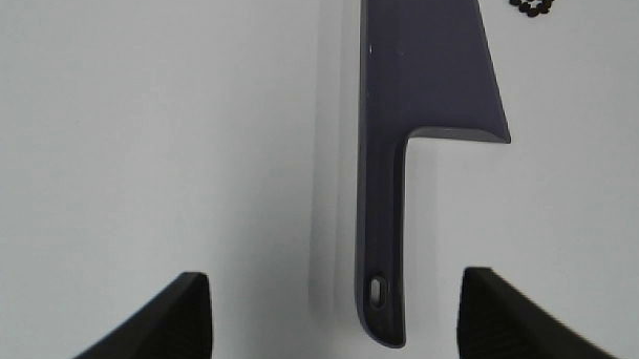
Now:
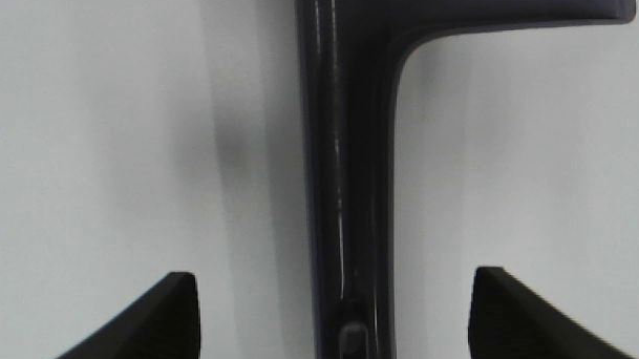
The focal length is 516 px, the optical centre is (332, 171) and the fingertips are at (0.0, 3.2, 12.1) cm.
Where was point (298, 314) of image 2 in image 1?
[344, 278]
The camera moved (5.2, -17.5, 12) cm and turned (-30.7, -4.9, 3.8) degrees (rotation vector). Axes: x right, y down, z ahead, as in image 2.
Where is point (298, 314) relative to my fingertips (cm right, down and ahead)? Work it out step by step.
In image 1: (344, 278)
Lens distortion: small
Without the rotation = (344, 278) rotated by (30.7, 4.9, -3.8) degrees = (388, -9)
Shift in y = -9 - 314 = -323 px
Pixels from centre = -9 - 171 = -180 px
Depth = (focal length * move down - pixels from centre * move ahead) / shift = (516 * (-17.5) - (-180) * 12) / (-323) = (-9030 - (-2160)) / (-323) = -6870 / (-323) = 21.3 cm
Right of the camera = (x - centre x) * depth / focal length = (298 - 332) * 21.3 / 516 = -1.4 cm
Down from the camera = (y - centre y) * depth / focal length = (314 - 171) * 21.3 / 516 = 5.9 cm
Offset = (right, down, depth) - fingertips = (-1.4, 5.9, 21.3) - (0.0, 3.2, 12.1) = (-1.4, 2.7, 9.2) cm
Would closing now pinch that exact spot? no
